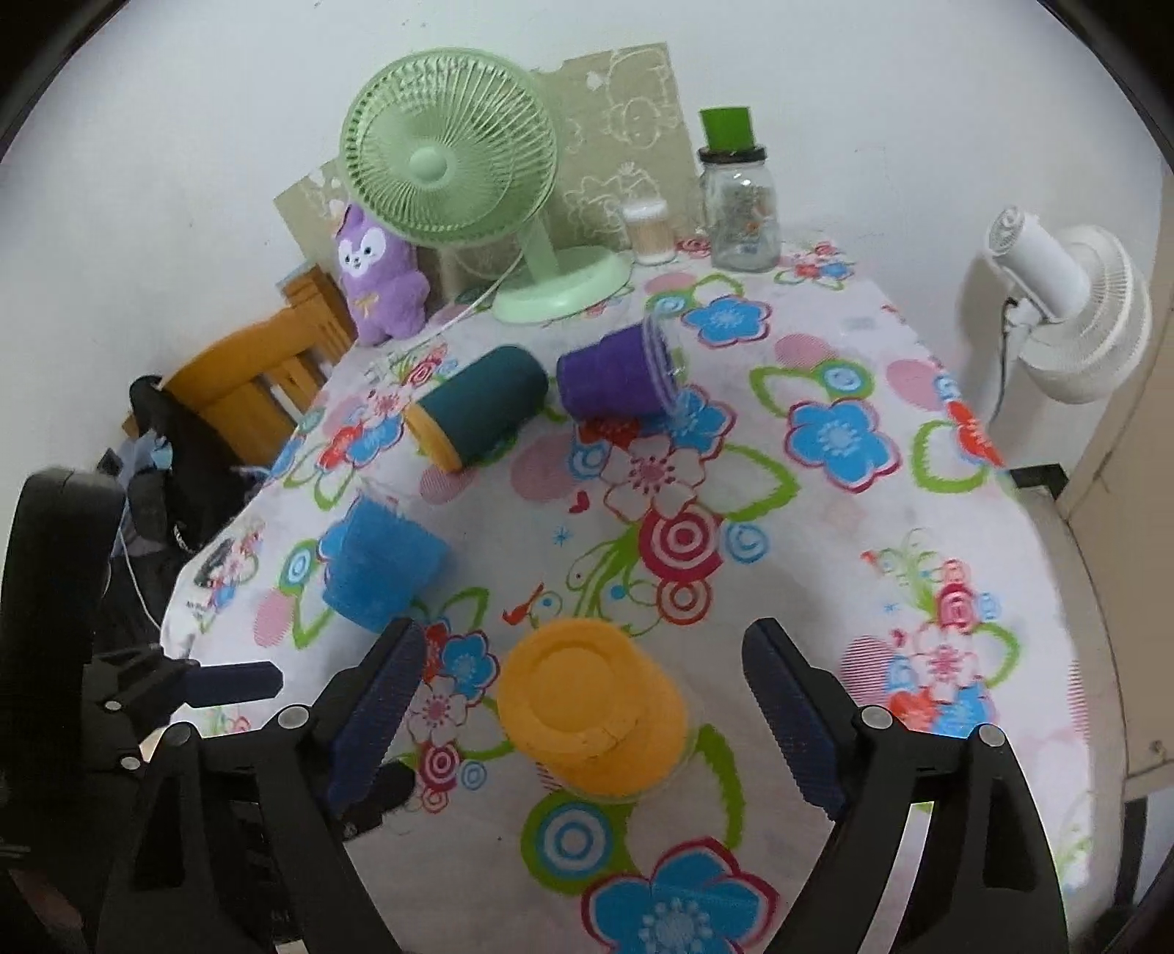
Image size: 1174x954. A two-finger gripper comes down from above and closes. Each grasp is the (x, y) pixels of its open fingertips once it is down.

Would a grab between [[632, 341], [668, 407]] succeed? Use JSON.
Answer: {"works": true}

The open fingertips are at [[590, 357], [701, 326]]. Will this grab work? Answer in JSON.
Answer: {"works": false, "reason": "slips"}

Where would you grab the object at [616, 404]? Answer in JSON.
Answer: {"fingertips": [[551, 387], [670, 352]]}

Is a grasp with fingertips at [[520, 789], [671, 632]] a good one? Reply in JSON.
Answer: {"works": true}

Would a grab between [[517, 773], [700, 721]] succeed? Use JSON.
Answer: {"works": true}

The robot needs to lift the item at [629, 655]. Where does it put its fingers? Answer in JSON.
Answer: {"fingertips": [[539, 790], [660, 639]]}

